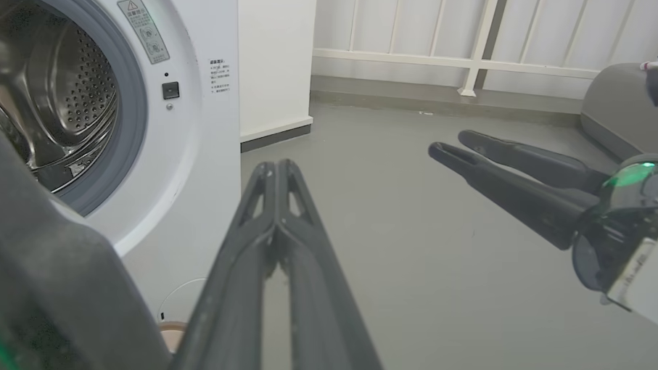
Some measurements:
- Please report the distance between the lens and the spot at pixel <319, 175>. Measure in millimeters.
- 1178 mm
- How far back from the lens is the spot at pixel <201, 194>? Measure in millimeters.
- 540 mm
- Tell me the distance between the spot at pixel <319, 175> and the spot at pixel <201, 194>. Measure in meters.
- 0.661 m
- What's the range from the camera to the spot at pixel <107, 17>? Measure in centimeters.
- 35.5 cm
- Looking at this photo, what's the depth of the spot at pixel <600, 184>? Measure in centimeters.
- 21.4 cm
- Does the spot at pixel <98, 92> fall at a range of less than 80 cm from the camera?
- yes
